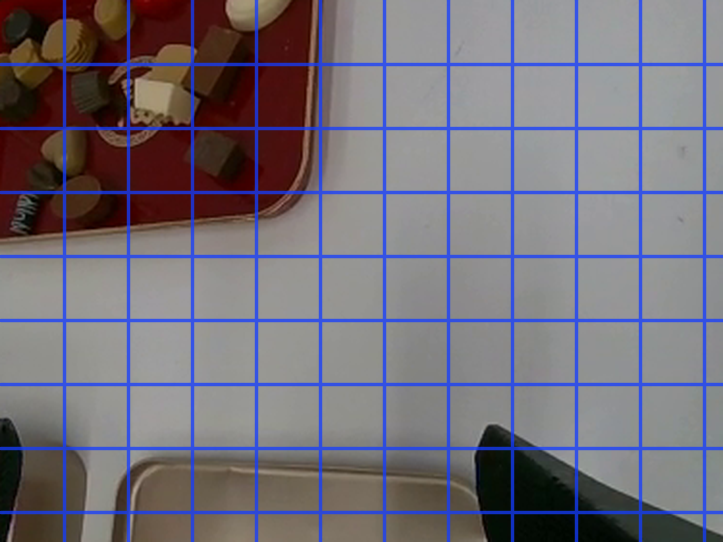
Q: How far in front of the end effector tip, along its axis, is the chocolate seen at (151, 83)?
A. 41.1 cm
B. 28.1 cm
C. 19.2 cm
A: B. 28.1 cm
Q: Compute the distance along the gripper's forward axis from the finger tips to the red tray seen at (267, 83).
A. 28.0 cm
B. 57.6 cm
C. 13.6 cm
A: A. 28.0 cm
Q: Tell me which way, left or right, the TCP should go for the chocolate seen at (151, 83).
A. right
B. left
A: B. left
